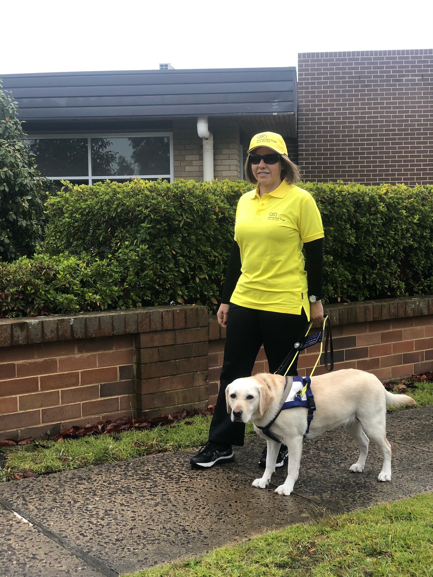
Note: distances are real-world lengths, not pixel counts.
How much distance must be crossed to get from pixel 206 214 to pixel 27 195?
368cm

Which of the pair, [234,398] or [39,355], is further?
[39,355]

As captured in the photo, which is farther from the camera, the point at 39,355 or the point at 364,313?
the point at 364,313

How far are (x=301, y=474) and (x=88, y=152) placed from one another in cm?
900

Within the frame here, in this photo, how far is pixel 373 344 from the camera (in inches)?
254

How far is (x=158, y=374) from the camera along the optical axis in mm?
5031

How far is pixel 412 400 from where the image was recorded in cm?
409

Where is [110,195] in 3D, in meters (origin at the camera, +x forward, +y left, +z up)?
(5.46, 0.94, 0.82)

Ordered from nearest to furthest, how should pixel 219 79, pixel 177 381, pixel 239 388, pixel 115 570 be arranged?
pixel 115 570, pixel 239 388, pixel 177 381, pixel 219 79

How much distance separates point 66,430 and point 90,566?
203 cm

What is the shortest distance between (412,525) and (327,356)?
3.25 meters

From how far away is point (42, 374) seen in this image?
458 centimetres

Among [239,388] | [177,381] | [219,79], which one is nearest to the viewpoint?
[239,388]

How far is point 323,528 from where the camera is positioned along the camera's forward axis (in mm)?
3037

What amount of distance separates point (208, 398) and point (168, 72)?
22.9ft

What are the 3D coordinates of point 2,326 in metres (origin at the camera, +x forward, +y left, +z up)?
(4.36, 1.52, -0.27)

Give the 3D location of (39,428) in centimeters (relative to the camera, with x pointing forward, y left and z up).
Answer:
(458, 132, -105)

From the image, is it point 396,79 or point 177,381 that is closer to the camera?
point 177,381

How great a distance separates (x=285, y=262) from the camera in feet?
12.6

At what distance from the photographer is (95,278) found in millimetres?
5297

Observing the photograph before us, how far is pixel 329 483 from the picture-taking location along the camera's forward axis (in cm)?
379

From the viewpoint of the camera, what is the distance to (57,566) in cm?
273

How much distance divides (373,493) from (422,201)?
168 inches
